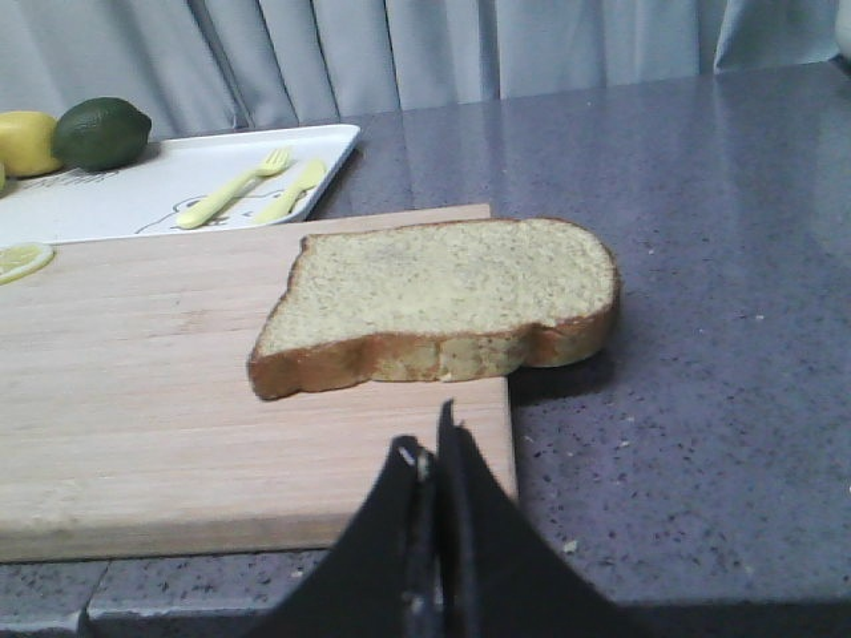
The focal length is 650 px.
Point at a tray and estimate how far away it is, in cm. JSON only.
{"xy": [75, 205], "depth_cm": 54.5}
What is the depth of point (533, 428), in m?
0.24
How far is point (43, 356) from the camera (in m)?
0.29
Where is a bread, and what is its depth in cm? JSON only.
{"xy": [480, 298], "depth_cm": 25.4}
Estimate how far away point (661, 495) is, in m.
0.20
